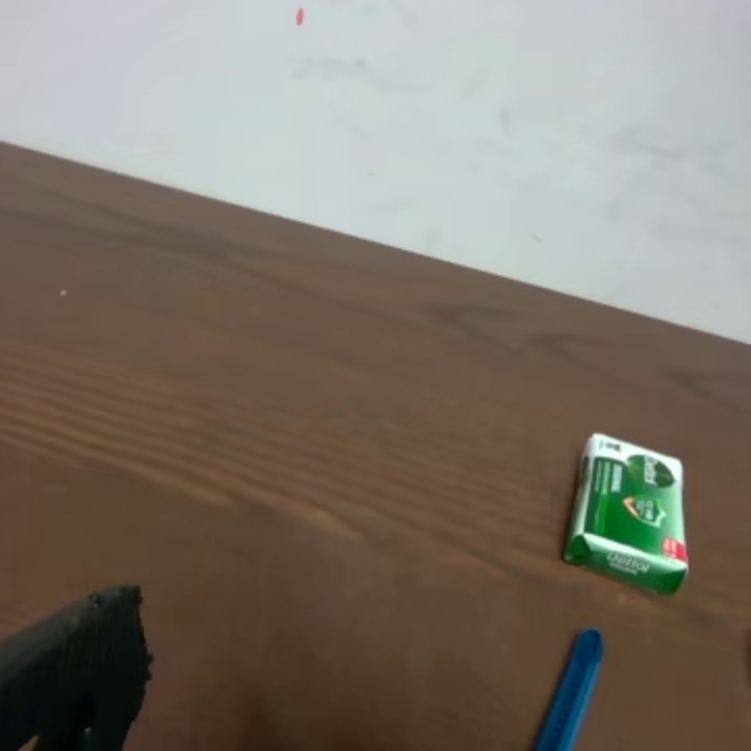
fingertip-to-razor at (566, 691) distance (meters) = 0.208
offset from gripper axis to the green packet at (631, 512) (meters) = right by 0.089, down by 0.141
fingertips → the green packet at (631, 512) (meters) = 0.266
